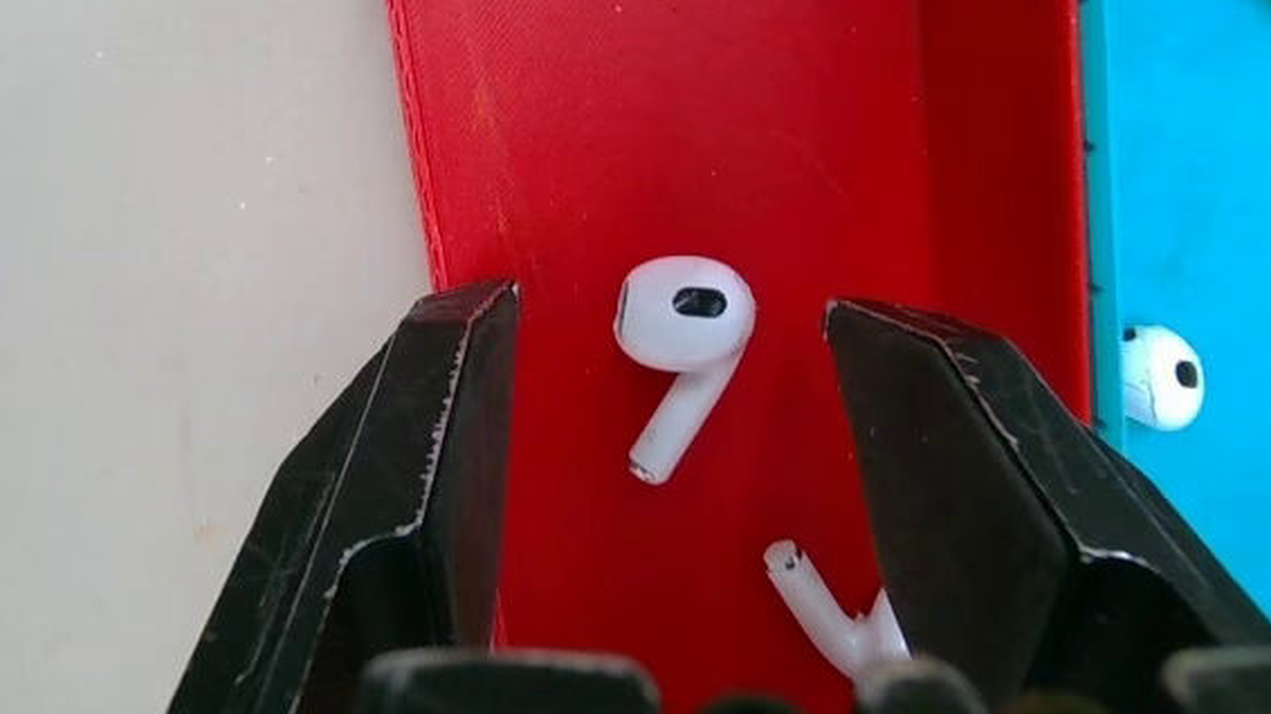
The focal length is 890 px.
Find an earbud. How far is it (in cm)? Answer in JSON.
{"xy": [683, 322], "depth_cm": 11.1}
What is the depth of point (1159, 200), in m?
0.130
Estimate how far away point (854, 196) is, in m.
0.124
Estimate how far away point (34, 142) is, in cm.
11.0
